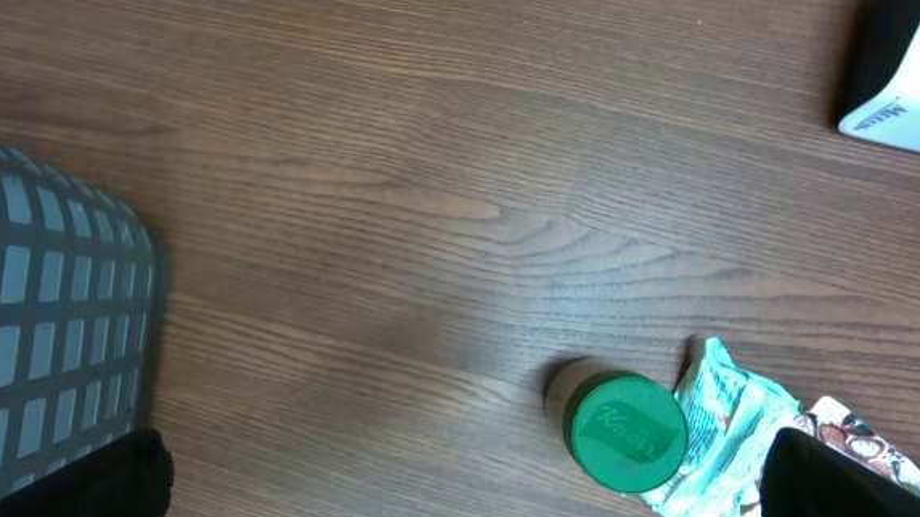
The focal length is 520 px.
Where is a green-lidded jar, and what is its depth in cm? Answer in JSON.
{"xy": [614, 411], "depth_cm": 29.2}
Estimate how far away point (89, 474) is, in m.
0.074
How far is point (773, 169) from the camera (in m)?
0.378
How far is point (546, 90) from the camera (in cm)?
38.5
